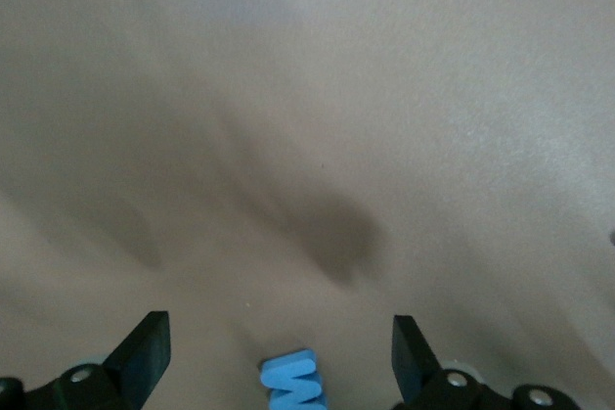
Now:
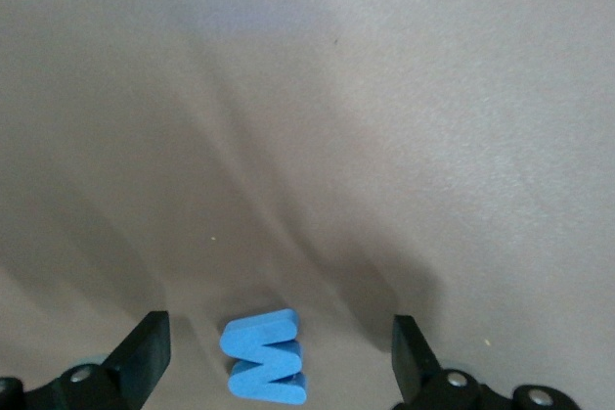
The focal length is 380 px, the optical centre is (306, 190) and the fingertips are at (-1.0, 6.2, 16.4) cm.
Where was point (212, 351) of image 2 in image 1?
[256, 386]
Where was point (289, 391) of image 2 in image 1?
[314, 409]
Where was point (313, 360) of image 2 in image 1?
[330, 384]
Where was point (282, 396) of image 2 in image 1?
out of view
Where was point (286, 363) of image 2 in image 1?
[310, 389]
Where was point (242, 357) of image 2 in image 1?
[278, 387]
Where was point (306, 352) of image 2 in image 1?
[324, 379]
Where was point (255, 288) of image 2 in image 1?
[281, 335]
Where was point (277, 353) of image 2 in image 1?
[302, 383]
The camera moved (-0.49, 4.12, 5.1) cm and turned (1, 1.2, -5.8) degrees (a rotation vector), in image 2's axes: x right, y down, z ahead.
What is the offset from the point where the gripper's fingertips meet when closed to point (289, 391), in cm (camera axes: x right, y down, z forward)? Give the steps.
Same point in image 1: (314, 409)
Lens distortion: small
Corrected for the turn = (314, 409) rotated by (-1, -1.2, 5.8) degrees = (283, 417)
Parallax in y = 417 - 391 = 26 px
Pixels from centre = 417 - 190 = 227 px
Depth = (focal length * move down - pixels from centre * move ahead) / parallax = (380 * 4.12 - 227 * 5.1) / 26 = (1565.6 - 1157.7) / 26 = 407.9 / 26 = 15.7 cm
Right of the camera = (x - centre x) * depth / focal length = (289 - 306) * 15.7 / 380 = -0.7 cm
Down from the camera = (y - centre y) * depth / focal length = (391 - 190) * 15.7 / 380 = 8.3 cm
Offset = (right, down, depth) - fingertips = (-0.7, 8.3, 15.7) - (-1.0, 6.2, 16.4) = (0.3, 2.1, -0.7) cm
Between the fingers? no
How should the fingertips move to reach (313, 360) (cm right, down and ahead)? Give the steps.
Same point in image 1: (330, 384)
Lens distortion: small
Corrected for the turn = (330, 384) rotated by (-1, -1.2, 5.8) degrees = (302, 393)
Parallax in y = 393 - 360 = 33 px
Pixels from centre = 393 - 190 = 203 px
Depth = (focal length * move down - pixels from centre * move ahead) / parallax = (380 * 4.12 - 203 * 5.1) / 33 = (1565.6 - 1035.3) / 33 = 530.3 / 33 = 16.1 cm
Right of the camera = (x - centre x) * depth / focal length = (313 - 306) * 16.1 / 380 = 0.3 cm
Down from the camera = (y - centre y) * depth / focal length = (360 - 190) * 16.1 / 380 = 7.2 cm
Offset = (right, down, depth) - fingertips = (0.3, 7.2, 16.1) - (-1.0, 6.2, 16.4) = (1.3, 1.0, -0.3) cm
Between the fingers? maybe
